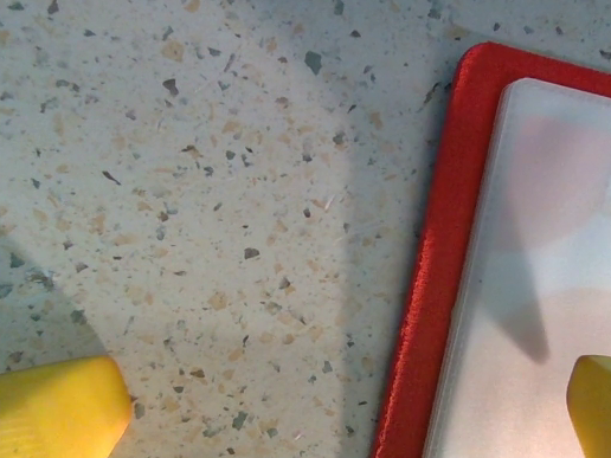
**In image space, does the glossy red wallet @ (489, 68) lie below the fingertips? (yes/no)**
no

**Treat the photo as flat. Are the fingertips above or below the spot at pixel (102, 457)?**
above

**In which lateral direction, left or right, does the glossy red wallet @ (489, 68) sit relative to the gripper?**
right

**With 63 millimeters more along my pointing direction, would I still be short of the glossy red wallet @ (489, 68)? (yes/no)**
no

